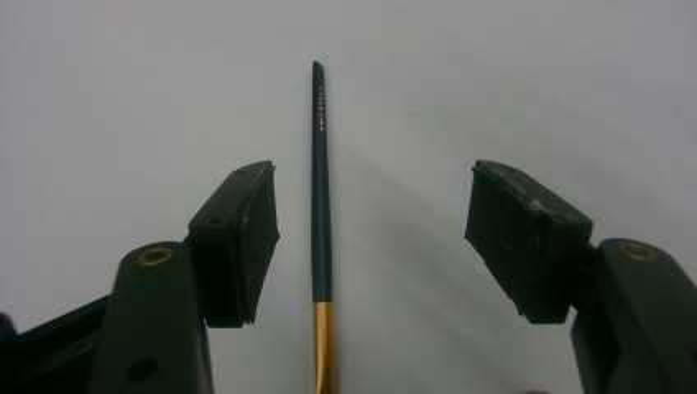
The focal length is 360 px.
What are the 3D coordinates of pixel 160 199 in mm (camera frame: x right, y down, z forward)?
(-85, 1, 161)

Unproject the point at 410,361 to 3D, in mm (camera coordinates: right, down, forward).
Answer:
(23, 60, 130)

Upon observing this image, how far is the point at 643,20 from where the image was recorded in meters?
0.163

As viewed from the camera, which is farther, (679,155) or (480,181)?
(679,155)

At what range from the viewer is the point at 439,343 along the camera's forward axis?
0.429 feet

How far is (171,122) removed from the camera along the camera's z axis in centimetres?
17.3

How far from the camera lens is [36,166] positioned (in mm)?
173

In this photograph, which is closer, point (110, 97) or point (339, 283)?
point (339, 283)

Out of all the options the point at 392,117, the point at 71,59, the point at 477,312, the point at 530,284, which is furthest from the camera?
the point at 71,59

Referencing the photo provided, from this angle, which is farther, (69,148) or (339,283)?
(69,148)

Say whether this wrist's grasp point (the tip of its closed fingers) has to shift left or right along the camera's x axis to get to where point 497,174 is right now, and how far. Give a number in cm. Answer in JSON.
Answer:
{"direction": "right", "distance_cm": 2.9}

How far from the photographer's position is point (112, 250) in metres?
0.156

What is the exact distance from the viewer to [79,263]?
155 mm

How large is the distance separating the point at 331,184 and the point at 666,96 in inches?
5.79

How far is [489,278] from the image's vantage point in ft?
0.447

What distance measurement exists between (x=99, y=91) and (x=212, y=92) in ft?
0.206

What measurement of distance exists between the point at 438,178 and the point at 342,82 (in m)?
0.064

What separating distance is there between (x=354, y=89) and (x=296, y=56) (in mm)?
35

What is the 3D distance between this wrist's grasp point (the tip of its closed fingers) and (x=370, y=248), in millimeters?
35

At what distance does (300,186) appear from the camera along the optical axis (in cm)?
15.6

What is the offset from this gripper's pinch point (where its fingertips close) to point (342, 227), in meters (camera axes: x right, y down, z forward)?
(-0.011, 0.006, 0.036)

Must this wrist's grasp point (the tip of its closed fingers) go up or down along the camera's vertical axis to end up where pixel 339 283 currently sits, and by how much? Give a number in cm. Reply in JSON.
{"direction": "down", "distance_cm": 2.8}

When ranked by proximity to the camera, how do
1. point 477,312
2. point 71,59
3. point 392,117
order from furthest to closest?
1. point 71,59
2. point 392,117
3. point 477,312

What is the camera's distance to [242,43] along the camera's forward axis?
0.183 m

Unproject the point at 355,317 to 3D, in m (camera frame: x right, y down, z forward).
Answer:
(0.003, 0.046, 0.137)

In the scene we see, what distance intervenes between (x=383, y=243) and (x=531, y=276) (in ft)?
0.239

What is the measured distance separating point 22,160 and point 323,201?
0.503 ft
